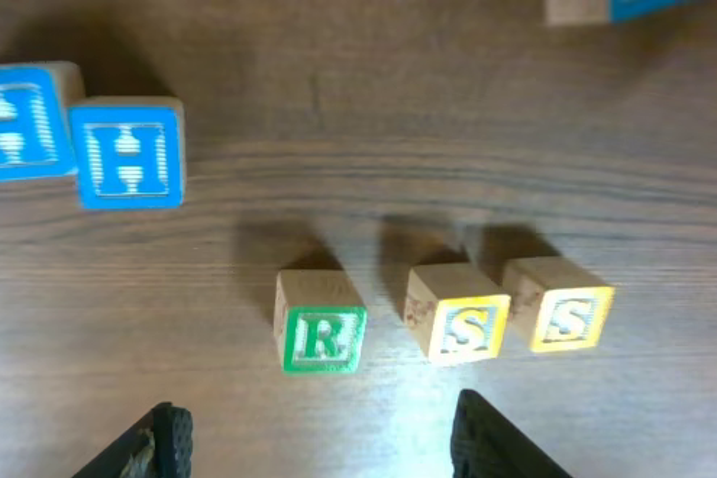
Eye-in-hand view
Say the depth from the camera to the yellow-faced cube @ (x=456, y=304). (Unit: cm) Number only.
18.5
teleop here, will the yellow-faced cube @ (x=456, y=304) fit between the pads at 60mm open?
Yes.
